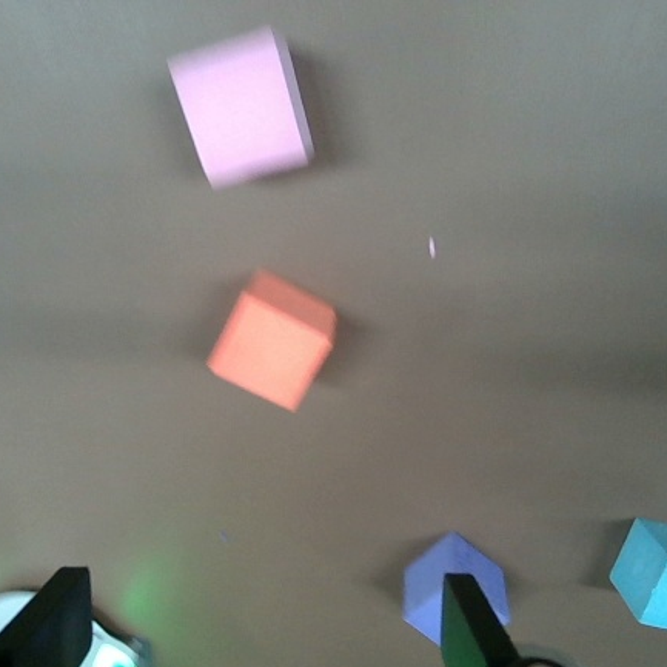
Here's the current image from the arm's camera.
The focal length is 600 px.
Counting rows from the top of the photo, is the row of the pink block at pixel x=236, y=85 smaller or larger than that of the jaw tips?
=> smaller
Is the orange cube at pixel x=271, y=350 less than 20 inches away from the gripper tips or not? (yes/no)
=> yes
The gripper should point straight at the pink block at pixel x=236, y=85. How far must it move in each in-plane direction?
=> left by 1.1 inches, up by 8.1 inches
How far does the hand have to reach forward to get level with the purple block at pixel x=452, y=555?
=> 12.5 inches
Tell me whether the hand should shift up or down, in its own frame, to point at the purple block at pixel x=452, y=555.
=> down
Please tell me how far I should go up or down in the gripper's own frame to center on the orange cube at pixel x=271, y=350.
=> up by 2.3 inches
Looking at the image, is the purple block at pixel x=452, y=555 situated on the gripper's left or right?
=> right
